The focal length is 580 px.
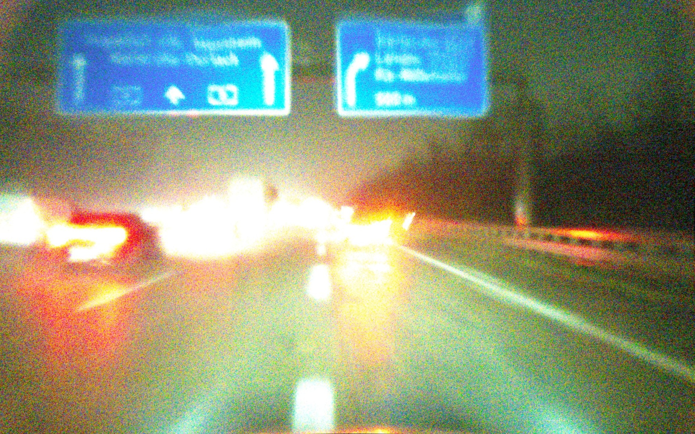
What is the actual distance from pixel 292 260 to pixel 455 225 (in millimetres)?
6809

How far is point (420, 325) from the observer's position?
8280mm

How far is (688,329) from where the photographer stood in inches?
326

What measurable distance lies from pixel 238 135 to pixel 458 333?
17492 millimetres

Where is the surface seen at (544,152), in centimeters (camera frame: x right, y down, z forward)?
(942, -288, 2886)

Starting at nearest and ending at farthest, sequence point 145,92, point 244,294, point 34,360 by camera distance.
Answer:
1. point 34,360
2. point 244,294
3. point 145,92

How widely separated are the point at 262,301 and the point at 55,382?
5.11 metres

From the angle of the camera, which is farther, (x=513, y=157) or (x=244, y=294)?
(x=513, y=157)

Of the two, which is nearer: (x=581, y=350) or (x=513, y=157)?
(x=581, y=350)

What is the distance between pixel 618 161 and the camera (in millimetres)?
21616

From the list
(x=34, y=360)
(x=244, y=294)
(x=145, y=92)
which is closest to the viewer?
(x=34, y=360)

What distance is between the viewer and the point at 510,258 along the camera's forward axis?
68.8 feet

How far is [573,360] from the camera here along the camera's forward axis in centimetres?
634

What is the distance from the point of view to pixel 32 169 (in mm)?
22652

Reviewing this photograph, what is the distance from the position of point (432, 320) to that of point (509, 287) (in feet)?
16.4

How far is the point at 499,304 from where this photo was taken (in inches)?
412

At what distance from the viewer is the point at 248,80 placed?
2336 centimetres

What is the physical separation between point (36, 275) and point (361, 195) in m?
13.7

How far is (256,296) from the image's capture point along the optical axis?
430 inches

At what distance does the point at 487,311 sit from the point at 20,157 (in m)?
19.1

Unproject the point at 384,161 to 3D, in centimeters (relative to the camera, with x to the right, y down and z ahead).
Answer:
(131, -204, 2394)

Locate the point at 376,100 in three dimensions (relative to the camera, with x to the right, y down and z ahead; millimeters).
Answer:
(945, -4377, 23624)

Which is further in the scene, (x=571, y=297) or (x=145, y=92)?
(x=145, y=92)
